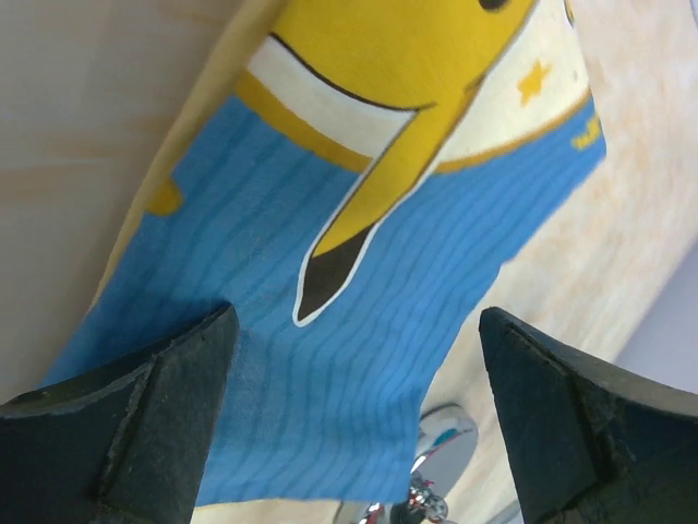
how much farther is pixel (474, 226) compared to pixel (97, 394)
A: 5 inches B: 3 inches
A
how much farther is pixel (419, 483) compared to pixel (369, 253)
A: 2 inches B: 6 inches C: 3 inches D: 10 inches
B
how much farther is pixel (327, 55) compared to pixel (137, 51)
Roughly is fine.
1 inch
